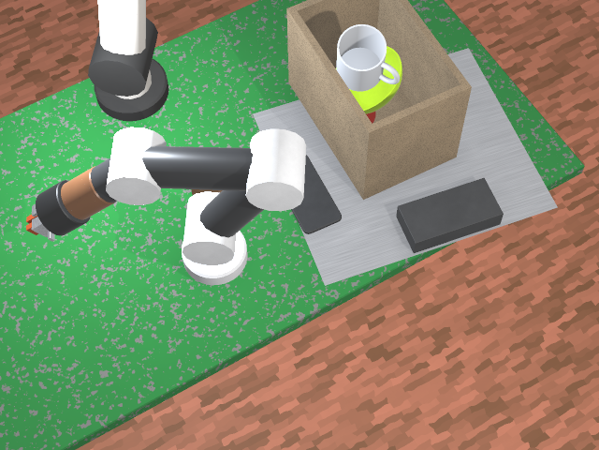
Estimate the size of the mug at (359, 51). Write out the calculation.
Real size ~ 11.7 cm
Endpoints: (350, 27), (373, 86)
Size in the image = sqrt((373 - 350)**2 + (86 - 27)**2) = 63 px
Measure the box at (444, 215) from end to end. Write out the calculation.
Real size ~ 17.6 cm
Endpoints: (403, 230), (495, 199)
Size in the image = sqrt((495 - 403)**2 + (230 - 199)**2) = 97 px
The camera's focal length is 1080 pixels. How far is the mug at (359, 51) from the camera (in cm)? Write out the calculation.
Distance = focal length * real size / size in the image = 1080 * 11.7 / 63 = 200.6 cm
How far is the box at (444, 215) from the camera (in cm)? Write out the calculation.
Distance = focal length * real size / size in the image = 1080 * 17.6 / 97 = 196.0 cm
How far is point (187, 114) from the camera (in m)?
2.088
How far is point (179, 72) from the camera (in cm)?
213.7
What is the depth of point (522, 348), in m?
2.592
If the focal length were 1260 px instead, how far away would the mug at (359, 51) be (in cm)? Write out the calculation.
Distance = focal length * real size / size in the image = 1260 * 11.7 / 63 = 234.0 cm
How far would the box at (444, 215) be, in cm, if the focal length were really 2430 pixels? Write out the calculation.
Distance = focal length * real size / size in the image = 2430 * 17.6 / 97 = 440.9 cm
